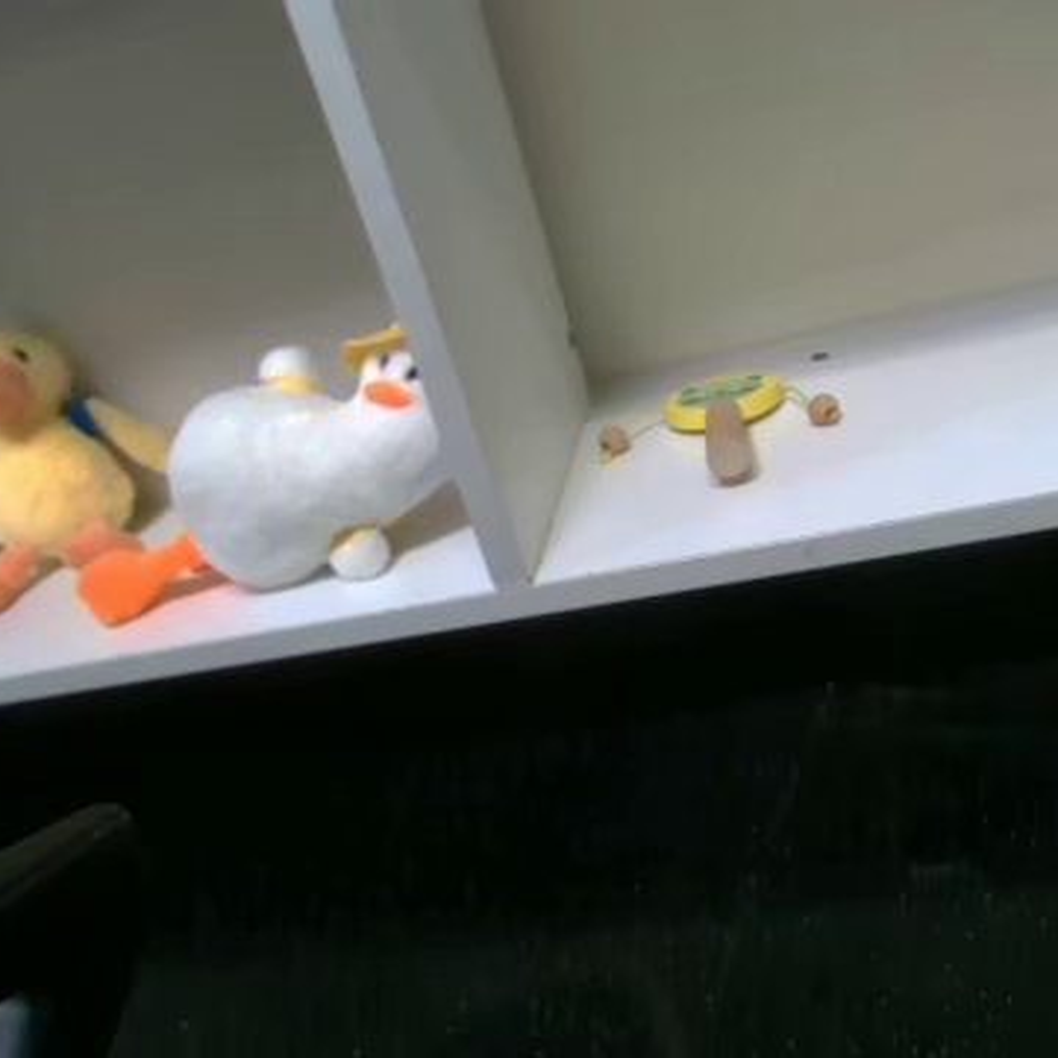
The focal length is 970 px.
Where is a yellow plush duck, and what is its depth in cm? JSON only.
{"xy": [39, 465], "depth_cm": 44.1}
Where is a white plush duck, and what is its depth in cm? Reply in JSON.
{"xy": [301, 465], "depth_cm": 34.4}
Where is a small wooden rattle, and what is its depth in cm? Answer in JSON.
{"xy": [712, 409], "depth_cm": 38.9}
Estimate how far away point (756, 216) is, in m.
0.454
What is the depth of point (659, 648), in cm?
42.6
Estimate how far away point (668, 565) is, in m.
0.315
